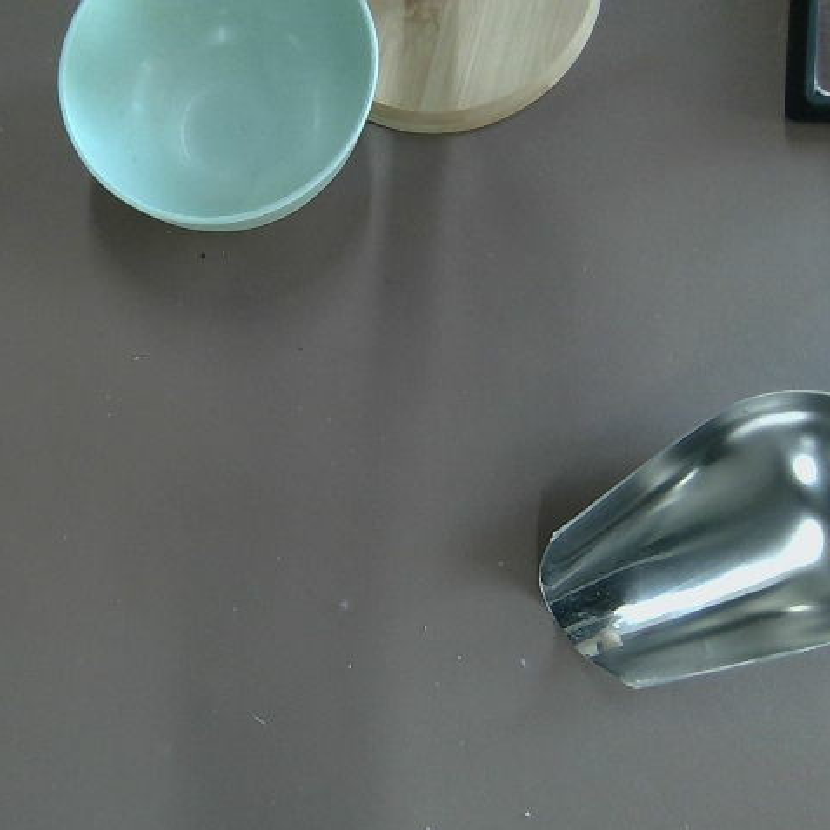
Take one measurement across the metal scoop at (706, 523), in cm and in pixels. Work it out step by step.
True size ~ 9.1 cm
Edge pixels: (685, 436), (740, 664)
Size in pixels = sqrt((740 - 685)**2 + (664 - 436)**2) = 235 px
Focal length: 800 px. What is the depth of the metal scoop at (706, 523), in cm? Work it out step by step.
Distance from the camera = focal length * true size / size in pixels = 800 * 9.1 / 235 = 31.0 cm
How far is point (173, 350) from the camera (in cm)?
37.9
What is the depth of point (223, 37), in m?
0.375
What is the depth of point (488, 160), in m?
0.371
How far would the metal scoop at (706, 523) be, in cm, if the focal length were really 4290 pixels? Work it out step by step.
Distance from the camera = focal length * true size / size in pixels = 4290 * 9.1 / 235 = 166.1 cm
